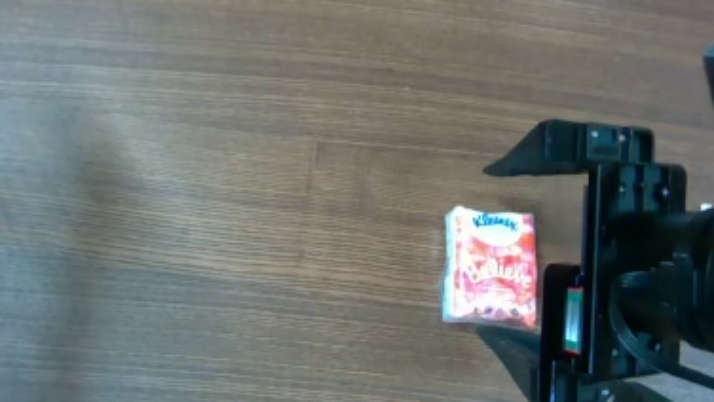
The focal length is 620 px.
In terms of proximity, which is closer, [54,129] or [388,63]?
[54,129]

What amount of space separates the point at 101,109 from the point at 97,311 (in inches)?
5.41

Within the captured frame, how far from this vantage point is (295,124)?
1.385ft

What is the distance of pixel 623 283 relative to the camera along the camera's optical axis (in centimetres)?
27.4

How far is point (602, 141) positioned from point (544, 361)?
0.111 meters

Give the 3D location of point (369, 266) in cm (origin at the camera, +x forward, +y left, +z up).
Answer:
(40.2, -0.7, -4.2)

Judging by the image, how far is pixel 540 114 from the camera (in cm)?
45.3

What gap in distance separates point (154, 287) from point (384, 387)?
156 mm

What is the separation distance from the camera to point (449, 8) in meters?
0.467

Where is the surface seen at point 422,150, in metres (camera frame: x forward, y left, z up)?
(0.431, -0.044, 0.035)

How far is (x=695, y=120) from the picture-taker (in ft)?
1.544

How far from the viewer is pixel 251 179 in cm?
40.6

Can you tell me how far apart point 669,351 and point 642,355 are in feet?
0.055

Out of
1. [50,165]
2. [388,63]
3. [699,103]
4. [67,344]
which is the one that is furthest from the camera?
[699,103]

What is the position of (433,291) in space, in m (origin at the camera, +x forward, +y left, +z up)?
(0.403, -0.048, -0.058)

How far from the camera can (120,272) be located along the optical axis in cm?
37.6

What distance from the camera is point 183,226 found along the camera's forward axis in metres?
0.390

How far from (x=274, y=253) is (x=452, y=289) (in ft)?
0.373

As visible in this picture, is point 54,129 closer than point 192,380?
No

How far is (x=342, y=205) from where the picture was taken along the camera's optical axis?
0.410m

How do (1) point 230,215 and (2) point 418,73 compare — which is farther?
(2) point 418,73

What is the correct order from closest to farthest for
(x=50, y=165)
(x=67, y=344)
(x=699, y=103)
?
(x=67, y=344)
(x=50, y=165)
(x=699, y=103)

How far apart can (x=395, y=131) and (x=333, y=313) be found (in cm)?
13.3
